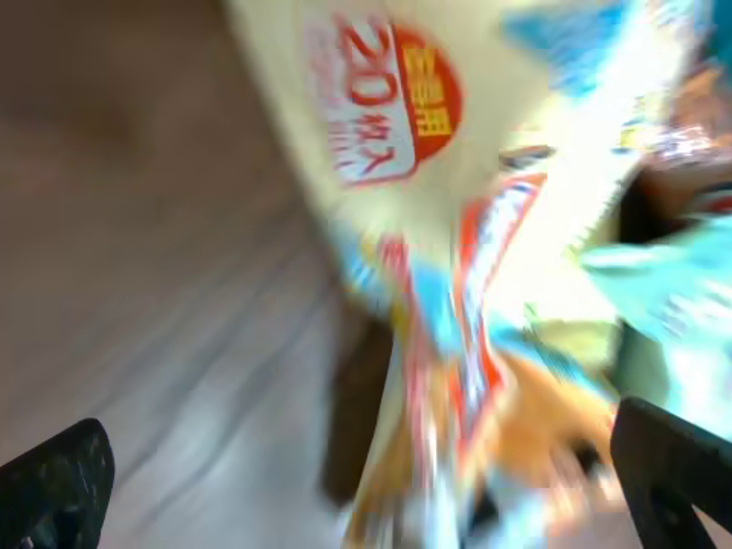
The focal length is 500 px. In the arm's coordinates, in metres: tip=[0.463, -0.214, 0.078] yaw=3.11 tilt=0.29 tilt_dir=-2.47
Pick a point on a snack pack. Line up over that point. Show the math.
Snack pack: at (458, 290)
Where the gripper would land: (297, 321)
Offset right in the picture: about 0.047 m
Offset up in the picture: about 0.014 m
Picture right, in the arm's axes = (cos(yaw), sin(yaw)) = (cos(3.11), sin(3.11)) = (-1.000, 0.032)
Picture up, in the arm's axes = (-sin(yaw), cos(yaw)) = (-0.032, -1.000)
Move = offset right * picture right + offset up * picture up = 0.047 * (-1.000, 0.032) + 0.014 * (-0.032, -1.000) = (-0.047, -0.012) m
Target = tip + move = (0.463, -0.214) + (-0.047, -0.012) = (0.416, -0.226) m
Length of the move = sqrt((-0.047)^2 + (-0.012)^2) = 0.049 m
Lined up to begin with (within 0.02 m)? 0.049 >= 0.02, so no
